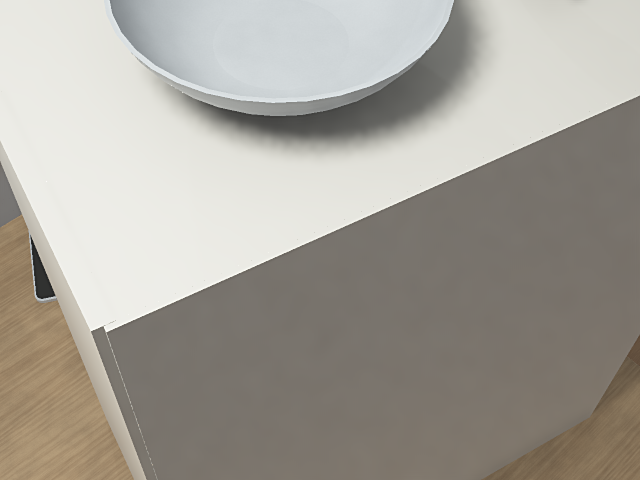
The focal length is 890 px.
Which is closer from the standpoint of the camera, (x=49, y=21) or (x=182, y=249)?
(x=182, y=249)

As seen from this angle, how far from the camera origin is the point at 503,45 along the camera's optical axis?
522 millimetres

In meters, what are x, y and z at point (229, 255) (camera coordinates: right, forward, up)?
(-0.044, 0.429, -0.008)

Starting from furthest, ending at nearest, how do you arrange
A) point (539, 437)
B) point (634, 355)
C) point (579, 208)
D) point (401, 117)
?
point (634, 355) > point (539, 437) > point (579, 208) > point (401, 117)

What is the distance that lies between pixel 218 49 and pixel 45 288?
67.7 cm

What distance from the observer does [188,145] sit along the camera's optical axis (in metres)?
0.471

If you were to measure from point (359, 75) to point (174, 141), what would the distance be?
110 millimetres

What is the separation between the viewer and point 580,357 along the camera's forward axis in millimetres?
822

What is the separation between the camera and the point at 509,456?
0.961 metres

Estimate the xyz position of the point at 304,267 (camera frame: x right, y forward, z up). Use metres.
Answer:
(-0.008, 0.450, -0.014)

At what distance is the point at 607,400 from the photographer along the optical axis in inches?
40.63

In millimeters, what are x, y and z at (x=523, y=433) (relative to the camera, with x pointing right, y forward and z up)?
(211, 919, -201)

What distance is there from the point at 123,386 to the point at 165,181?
0.107 m

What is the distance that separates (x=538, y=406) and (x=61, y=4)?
58.7 centimetres

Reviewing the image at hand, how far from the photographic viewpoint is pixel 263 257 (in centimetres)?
42.9

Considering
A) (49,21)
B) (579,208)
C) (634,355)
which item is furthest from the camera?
(634,355)

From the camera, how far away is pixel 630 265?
2.310 feet

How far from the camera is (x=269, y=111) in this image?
0.436 metres

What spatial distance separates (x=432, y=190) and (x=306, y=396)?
0.180 m

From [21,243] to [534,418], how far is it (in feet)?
2.232

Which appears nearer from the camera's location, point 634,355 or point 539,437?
point 539,437

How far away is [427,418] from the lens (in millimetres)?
725
